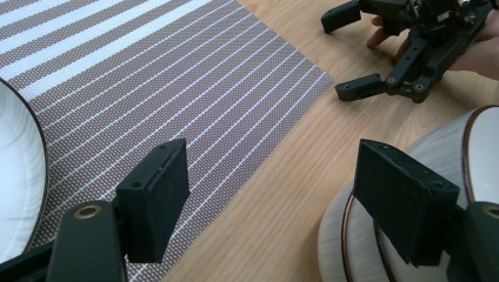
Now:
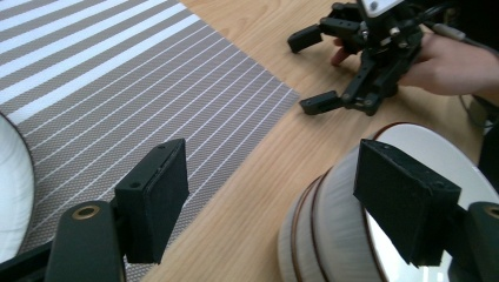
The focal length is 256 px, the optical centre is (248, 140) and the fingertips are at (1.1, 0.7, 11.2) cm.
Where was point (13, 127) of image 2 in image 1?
[24, 103]
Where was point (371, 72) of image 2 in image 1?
[422, 52]
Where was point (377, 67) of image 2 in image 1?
[428, 47]
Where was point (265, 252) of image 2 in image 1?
[299, 251]
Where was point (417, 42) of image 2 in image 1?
[482, 17]
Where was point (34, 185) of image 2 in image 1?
[46, 168]
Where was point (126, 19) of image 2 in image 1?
out of view
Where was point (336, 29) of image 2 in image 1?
[378, 5]
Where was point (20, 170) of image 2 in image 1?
[31, 152]
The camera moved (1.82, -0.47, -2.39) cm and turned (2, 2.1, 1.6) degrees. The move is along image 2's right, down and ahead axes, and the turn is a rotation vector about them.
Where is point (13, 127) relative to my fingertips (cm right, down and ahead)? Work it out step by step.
Match in image 1: (24, 103)
Lens distortion: small
Corrected for the turn = (24, 103) rotated by (-2, -2.1, -1.6) degrees = (7, 118)
Disparity in y = 118 - 127 = -9 px, too small to triangulate
Depth ≈ 16.6 cm
Right of the camera ≈ -15.4 cm
Down from the camera ≈ -0.9 cm
Offset = (right, down, depth) - fingertips = (-15.4, -0.9, 16.6) - (1.1, 0.7, 11.2) = (-16.5, -1.6, 5.4) cm
Would closing now pinch that exact spot? no
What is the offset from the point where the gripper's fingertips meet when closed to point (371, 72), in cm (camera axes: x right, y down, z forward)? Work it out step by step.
Match in image 1: (422, 52)
Lens distortion: small
Corrected for the turn = (422, 52) rotated by (-2, -2.1, -1.6) degrees = (404, 59)
Disparity in x = 404 - 371 = 33 px
Pixels from centre = 404 - 248 = 156 px
Depth = (focal length · move right - pixels from centre · move ahead) / disparity = (256 · 1.82 - 156 · (-2.39)) / 33 = (465.92 - (-372.84)) / 33 = 838.76 / 33 = 25.4 cm
Right of the camera = (x - centre x) · depth / focal length = (371 - 248) · 25.4 / 256 = 12.2 cm
Down from the camera = (y - centre y) · depth / focal length = (72 - 140) · 25.4 / 256 = -6.7 cm
Offset = (right, down, depth) - fingertips = (12.2, -6.7, 25.4) - (1.1, 0.7, 11.2) = (11.1, -7.4, 14.2) cm
Would closing now pinch that exact spot? no
